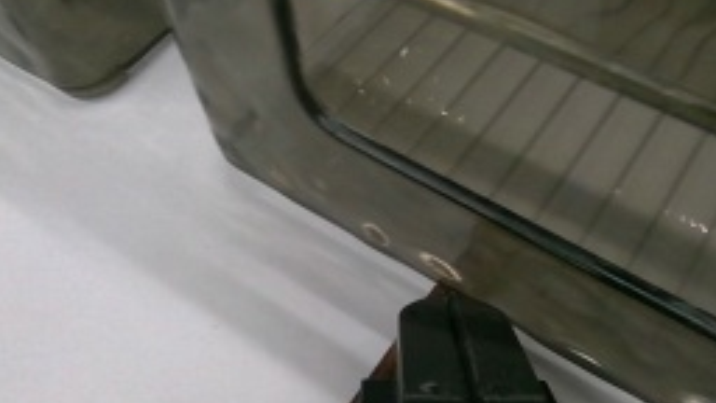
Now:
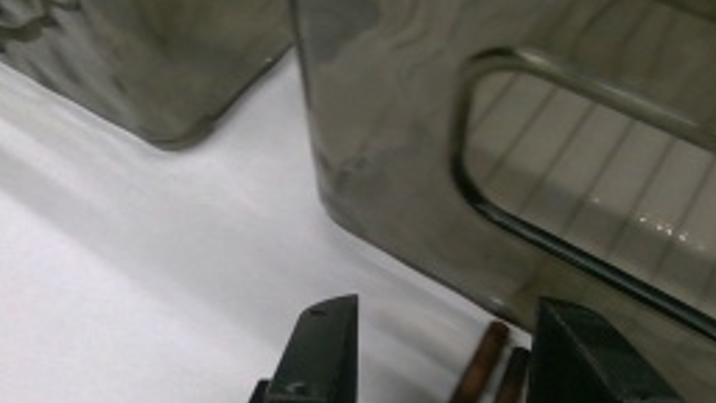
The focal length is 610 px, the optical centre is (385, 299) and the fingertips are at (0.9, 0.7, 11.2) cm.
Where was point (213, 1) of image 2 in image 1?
out of view
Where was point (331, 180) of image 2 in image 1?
[213, 115]
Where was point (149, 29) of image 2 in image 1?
out of view
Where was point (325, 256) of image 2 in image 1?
[223, 196]
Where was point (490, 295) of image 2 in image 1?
[366, 226]
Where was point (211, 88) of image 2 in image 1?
[121, 36]
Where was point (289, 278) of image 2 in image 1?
[189, 219]
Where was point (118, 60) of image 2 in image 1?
out of view
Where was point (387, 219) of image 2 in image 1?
[266, 152]
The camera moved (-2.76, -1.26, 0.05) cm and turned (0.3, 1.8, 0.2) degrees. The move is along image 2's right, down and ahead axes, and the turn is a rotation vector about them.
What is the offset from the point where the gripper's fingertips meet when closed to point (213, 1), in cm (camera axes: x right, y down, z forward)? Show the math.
Same point in image 1: out of view, so can't triangulate
Depth by eye ~ 13.0 cm
Right of the camera = (x - centre x) * depth / focal length = (213 - 385) * 13.0 / 610 = -3.7 cm
Down from the camera = (y - centre y) * depth / focal length = (1 - 299) * 13.0 / 610 = -6.4 cm
Offset = (right, down, depth) - fingertips = (-3.7, -6.4, 13.0) - (0.9, 0.7, 11.2) = (-4.6, -7.1, 1.8) cm
If I closed now, would that point be between the fingertips? no
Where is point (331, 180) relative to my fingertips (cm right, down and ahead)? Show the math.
Same point in image 1: (213, 115)
Lens distortion: small
Corrected for the turn = (213, 115) rotated by (-0.3, -1.8, -0.2) degrees = (192, 117)
Disparity in x = 192 - 331 = -139 px
Pixels from centre = 192 - 385 = -193 px
Depth = (focal length * move right - pixels from centre * move ahead) / disparity = (610 * (-2.76) - (-193) * 0.05) / (-139) = (-1683.6 - (-9.65)) / (-139) = -1673.95 / (-139) = 12.0 cm
Right of the camera = (x - centre x) * depth / focal length = (331 - 385) * 12.0 / 610 = -1.1 cm
Down from the camera = (y - centre y) * depth / focal length = (180 - 299) * 12.0 / 610 = -2.3 cm
Offset = (right, down, depth) - fingertips = (-1.1, -2.3, 12.0) - (0.9, 0.7, 11.2) = (-2.0, -3.0, 0.8) cm
If I closed now, would that point be between the fingertips? no
